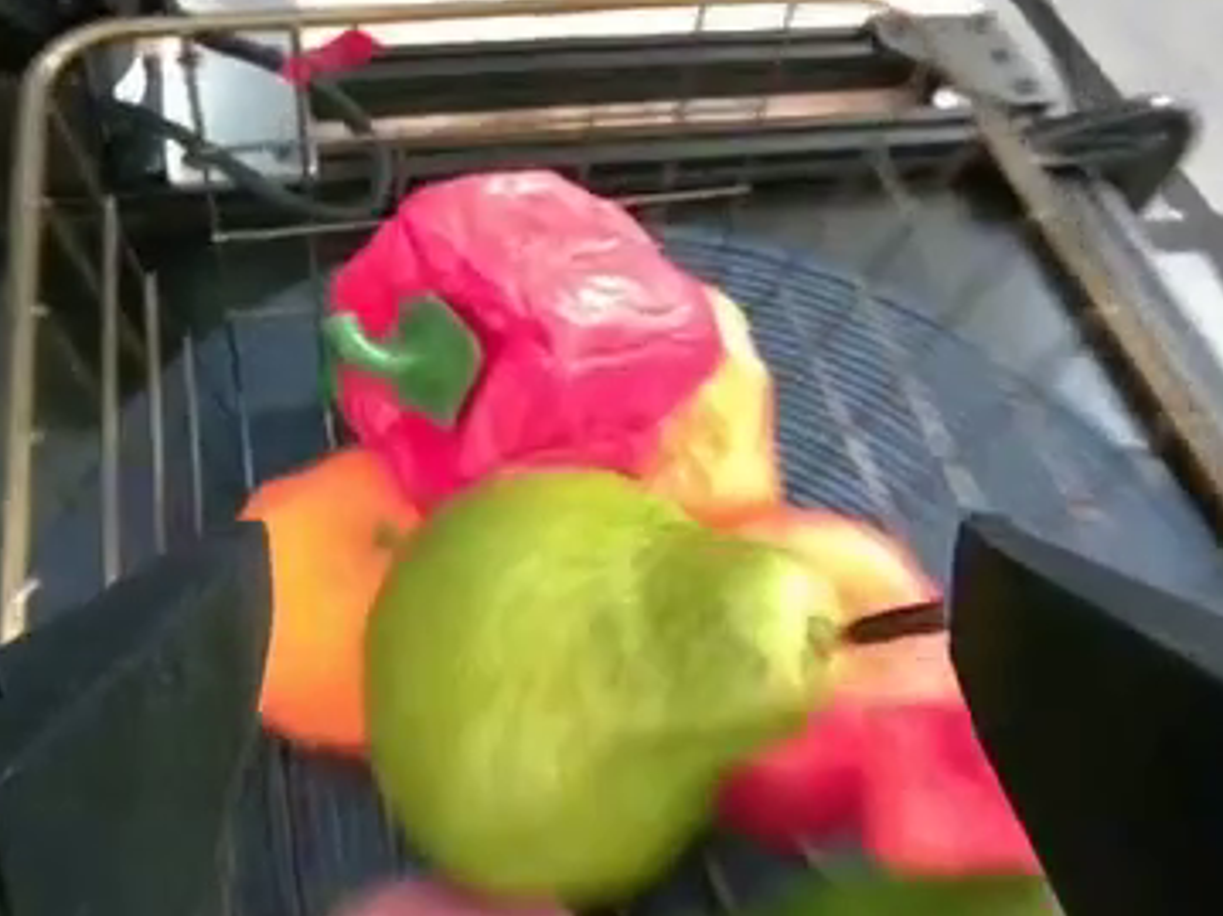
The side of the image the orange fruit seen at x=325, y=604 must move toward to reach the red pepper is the right.
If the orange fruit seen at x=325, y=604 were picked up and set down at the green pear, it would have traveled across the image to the right.
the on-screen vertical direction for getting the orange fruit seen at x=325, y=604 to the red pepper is up
